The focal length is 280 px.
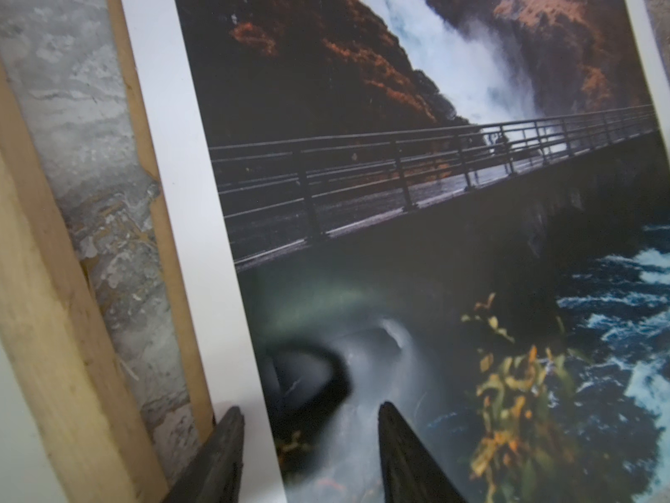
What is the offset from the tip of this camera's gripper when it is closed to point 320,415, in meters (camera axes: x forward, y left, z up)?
(0.017, -0.003, -0.007)

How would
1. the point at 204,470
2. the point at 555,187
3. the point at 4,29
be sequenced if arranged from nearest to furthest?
1. the point at 204,470
2. the point at 4,29
3. the point at 555,187

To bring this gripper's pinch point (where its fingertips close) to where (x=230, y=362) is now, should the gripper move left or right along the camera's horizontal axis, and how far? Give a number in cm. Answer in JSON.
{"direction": "left", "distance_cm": 2.9}

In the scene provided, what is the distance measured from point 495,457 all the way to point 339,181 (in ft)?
0.462

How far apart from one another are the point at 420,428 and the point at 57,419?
0.421ft

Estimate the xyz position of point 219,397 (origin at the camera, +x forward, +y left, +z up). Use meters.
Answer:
(0.097, 0.042, -0.050)

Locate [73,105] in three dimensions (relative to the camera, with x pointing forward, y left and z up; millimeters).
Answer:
(91, 90, 47)

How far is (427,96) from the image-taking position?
0.145 meters

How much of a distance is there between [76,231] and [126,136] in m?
0.035

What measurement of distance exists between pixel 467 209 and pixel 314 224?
0.264ft

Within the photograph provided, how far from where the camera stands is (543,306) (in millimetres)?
159

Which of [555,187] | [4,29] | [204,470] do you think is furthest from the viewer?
[555,187]

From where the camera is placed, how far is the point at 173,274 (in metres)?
0.096

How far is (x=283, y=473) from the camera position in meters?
0.102

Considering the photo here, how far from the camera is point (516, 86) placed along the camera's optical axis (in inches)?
6.66

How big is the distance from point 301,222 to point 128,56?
84 millimetres

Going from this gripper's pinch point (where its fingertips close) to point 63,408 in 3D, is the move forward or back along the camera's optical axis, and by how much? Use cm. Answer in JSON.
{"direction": "back", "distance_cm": 2.5}

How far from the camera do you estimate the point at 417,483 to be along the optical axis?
0.207ft

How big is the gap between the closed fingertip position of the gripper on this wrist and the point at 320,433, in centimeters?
2.1

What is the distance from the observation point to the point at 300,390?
0.108 meters

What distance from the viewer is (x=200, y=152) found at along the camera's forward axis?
0.102 m

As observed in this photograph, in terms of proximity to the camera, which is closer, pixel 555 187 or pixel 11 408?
pixel 11 408

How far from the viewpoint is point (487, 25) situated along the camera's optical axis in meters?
0.166

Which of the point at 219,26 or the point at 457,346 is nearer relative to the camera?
the point at 219,26

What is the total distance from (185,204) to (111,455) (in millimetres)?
74

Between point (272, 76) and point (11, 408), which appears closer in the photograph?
point (11, 408)

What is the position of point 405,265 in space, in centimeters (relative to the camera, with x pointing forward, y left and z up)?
(13.0, -3.1, -0.6)
